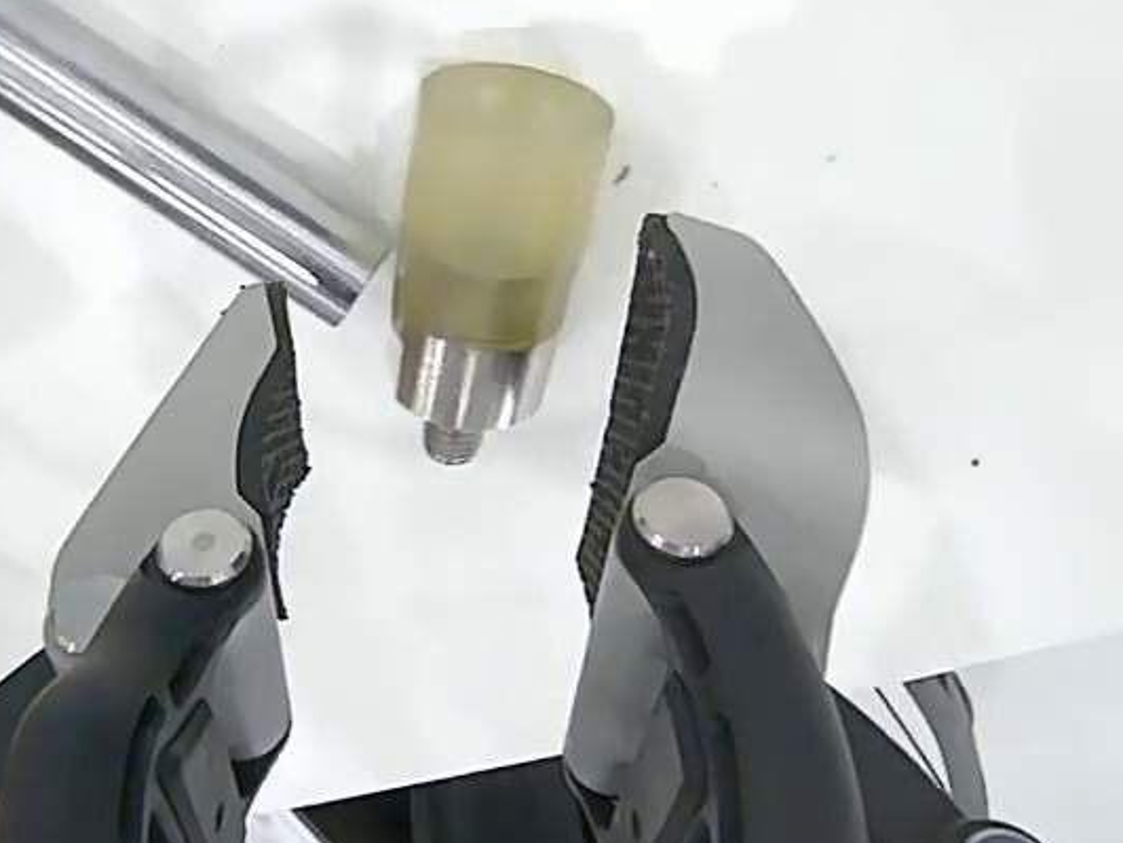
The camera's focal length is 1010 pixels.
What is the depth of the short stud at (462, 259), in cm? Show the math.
Physical size ~ 2.4 cm
Opposite edges: (395, 249), (577, 278)
Size in the image = sqrt((577 - 395)**2 + (278 - 249)**2) = 184 px
Distance from the camera = focal length * physical size / size in the image = 1010 * 2.4 / 184 = 13.2 cm
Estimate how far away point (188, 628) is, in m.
0.082
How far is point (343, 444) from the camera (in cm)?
18.4
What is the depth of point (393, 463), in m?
0.183
